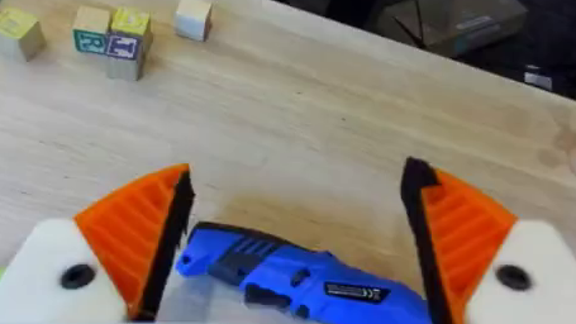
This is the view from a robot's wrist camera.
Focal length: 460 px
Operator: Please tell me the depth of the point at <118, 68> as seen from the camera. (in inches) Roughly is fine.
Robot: 16 inches
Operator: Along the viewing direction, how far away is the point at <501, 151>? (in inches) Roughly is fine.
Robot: 19 inches
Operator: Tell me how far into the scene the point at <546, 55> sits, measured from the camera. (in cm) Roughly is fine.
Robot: 191 centimeters
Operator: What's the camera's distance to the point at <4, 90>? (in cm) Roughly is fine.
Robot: 39 centimeters
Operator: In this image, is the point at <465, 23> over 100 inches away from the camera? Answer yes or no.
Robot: no
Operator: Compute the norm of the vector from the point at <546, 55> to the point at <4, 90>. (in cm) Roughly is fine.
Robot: 204 centimeters
